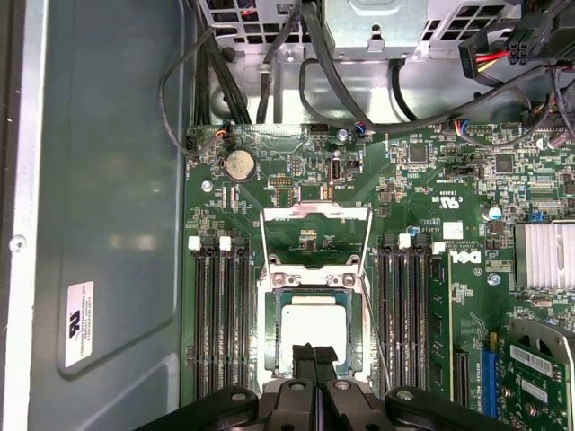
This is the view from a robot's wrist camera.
The depth of the green circuit board located at (296, 180) is 24.7 centimetres.
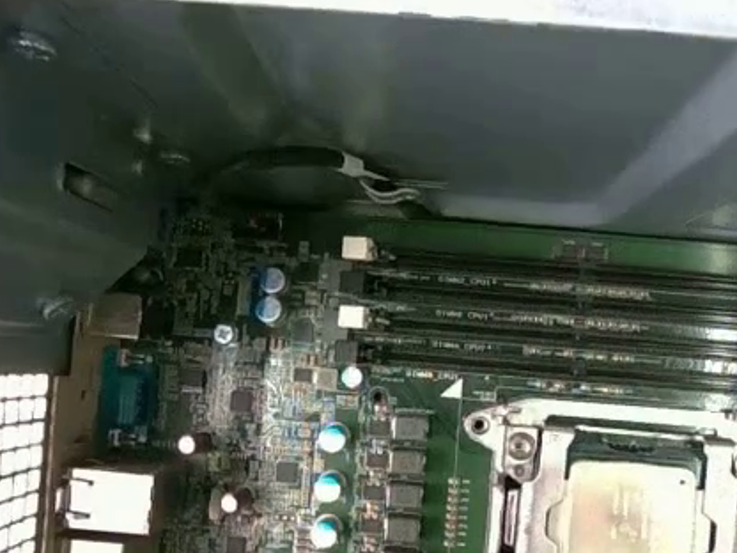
The depth of pixel (704, 550) is 19.9 centimetres.
